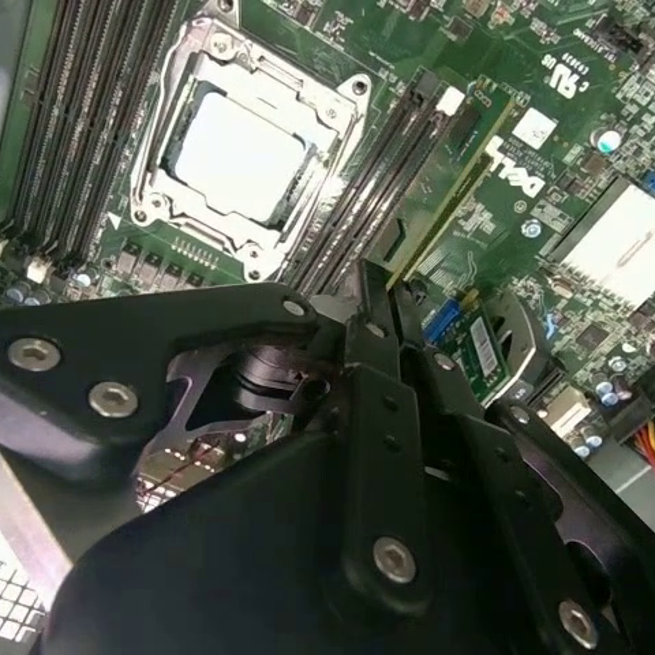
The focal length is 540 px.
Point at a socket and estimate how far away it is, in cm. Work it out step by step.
Location: (246, 143)
Edge pixels: (191, 237), (283, 53)
Size in the image = sqrt((283 - 191)^2 + (237 - 53)^2) = 206 px
Actual size: about 8.6 cm
Distance from the camera = focal length * actual size / size in the image = 540 * 8.6 / 206 = 22.5 cm
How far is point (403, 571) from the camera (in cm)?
6.2
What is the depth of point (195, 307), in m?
0.098
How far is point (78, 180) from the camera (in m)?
0.228
